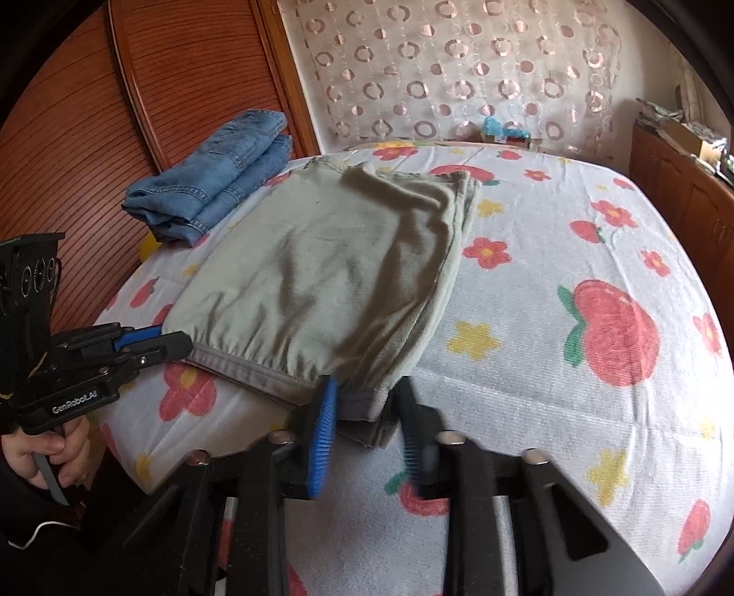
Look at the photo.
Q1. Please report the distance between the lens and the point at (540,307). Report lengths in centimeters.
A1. Approximately 16.0 centimeters.

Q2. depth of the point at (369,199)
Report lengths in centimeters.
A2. Around 28.0 centimeters.

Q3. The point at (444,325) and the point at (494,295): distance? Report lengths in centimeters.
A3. They're about 4.2 centimeters apart.

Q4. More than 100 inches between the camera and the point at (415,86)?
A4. no

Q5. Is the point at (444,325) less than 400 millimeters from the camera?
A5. yes

